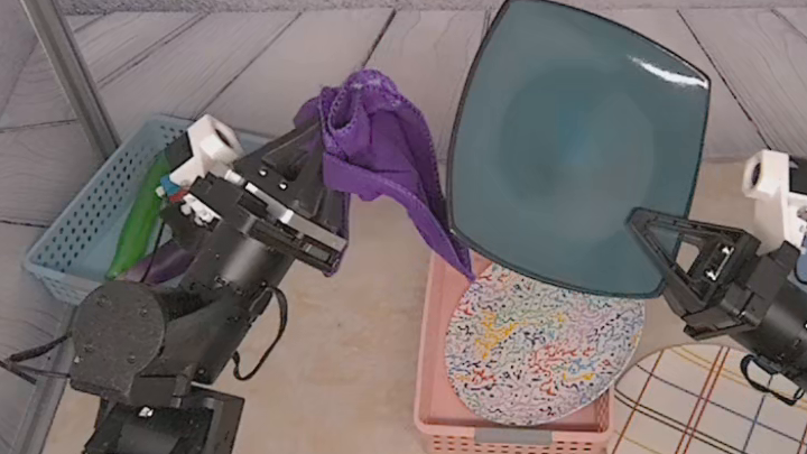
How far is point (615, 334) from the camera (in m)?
0.94
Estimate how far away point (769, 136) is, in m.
1.25
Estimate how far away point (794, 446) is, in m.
0.94
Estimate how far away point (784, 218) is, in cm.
59.6
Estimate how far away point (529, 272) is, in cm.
56.2
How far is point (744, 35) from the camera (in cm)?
111.1
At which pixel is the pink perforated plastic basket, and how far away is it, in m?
(445, 428), 0.889 m
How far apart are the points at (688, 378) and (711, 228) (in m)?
0.45
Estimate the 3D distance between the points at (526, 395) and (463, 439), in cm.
9.3
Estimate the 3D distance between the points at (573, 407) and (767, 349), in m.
0.35
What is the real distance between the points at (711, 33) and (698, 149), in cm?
55.6
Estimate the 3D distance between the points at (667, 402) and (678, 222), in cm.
44.4
